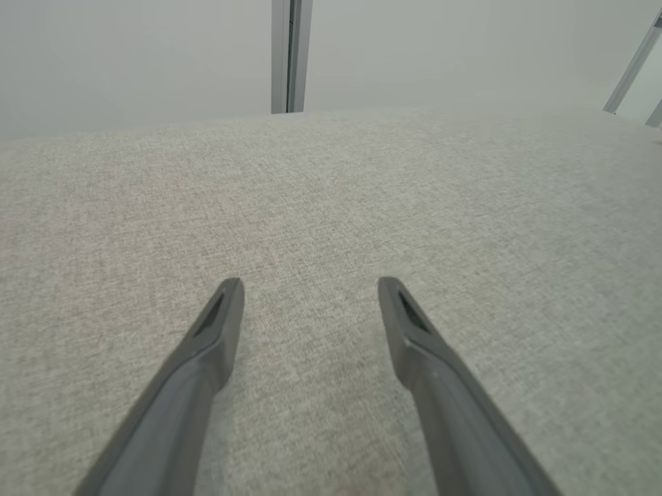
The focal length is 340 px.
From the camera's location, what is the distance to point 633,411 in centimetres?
10.7

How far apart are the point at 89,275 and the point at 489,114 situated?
0.382 meters

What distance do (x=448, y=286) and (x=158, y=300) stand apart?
110 millimetres

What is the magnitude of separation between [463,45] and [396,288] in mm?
771

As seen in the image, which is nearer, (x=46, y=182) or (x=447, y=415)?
(x=447, y=415)

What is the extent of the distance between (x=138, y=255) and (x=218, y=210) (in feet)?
0.140

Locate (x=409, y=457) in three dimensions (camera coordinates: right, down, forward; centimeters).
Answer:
(2.1, 5.6, 8.8)

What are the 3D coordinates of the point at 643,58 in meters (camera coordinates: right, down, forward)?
(0.823, -0.502, 0.894)

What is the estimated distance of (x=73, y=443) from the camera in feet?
0.259

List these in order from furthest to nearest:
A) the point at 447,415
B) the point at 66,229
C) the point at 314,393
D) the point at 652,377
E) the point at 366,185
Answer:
the point at 366,185
the point at 66,229
the point at 652,377
the point at 314,393
the point at 447,415

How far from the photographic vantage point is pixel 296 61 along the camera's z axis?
22.89 inches

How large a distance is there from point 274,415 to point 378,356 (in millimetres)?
38

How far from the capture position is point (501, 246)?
164mm

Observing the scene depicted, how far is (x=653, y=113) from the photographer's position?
0.909 meters

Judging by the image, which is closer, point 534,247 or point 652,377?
point 652,377

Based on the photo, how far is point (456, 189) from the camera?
8.06 inches

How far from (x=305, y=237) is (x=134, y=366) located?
83 millimetres

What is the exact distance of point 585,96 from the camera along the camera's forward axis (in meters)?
0.941

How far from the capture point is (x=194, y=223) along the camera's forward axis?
0.152 meters

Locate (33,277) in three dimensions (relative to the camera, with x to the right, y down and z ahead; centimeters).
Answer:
(-11.0, 1.1, 11.8)

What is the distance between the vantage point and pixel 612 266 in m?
0.164

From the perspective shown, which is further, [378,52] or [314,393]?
[378,52]

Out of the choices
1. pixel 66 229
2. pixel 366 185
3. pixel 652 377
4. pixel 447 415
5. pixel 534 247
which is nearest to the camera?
pixel 447 415
